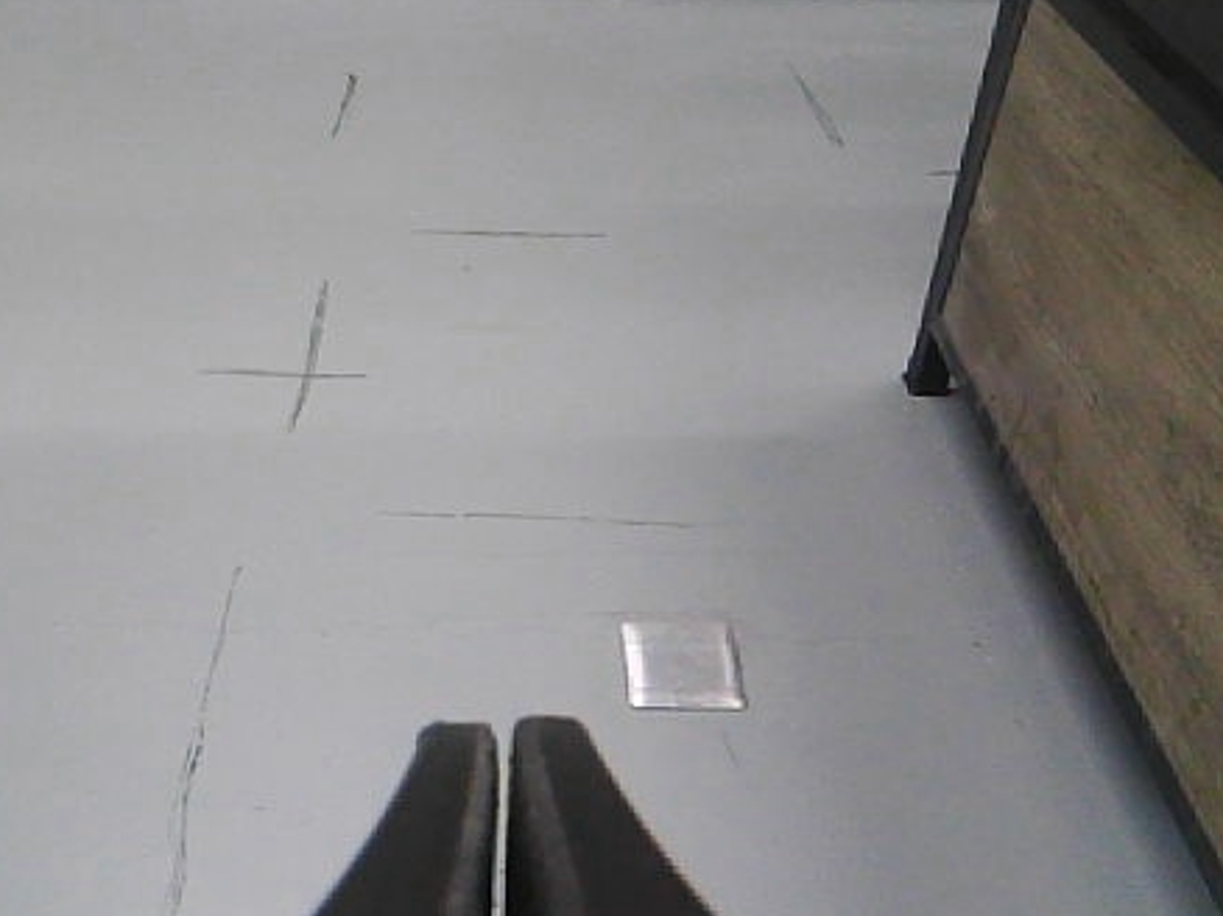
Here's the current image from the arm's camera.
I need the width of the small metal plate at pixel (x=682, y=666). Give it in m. Around 0.117 m
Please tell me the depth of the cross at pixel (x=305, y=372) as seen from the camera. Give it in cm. Around 183.7 cm
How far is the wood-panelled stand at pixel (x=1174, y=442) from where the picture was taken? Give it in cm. Around 116.4 cm
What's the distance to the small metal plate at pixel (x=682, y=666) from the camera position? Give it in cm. Around 141.3 cm
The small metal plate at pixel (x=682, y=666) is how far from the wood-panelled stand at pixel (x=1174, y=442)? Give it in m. Around 0.502 m
